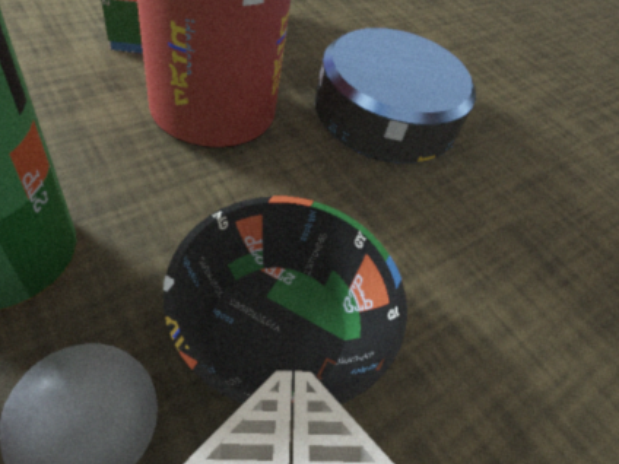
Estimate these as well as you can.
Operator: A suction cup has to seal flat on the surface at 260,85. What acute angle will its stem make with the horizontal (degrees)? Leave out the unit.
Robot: 0
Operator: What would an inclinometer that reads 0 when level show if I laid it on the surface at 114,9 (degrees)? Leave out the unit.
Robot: 90
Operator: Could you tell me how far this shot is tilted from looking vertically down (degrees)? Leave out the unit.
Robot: 39
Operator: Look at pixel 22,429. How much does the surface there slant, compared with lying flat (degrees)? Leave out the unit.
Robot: 37
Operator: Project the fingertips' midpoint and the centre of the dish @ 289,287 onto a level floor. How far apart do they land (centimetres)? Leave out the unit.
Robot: 4.3
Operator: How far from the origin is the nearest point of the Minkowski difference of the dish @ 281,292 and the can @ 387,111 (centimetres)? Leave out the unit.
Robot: 6.8
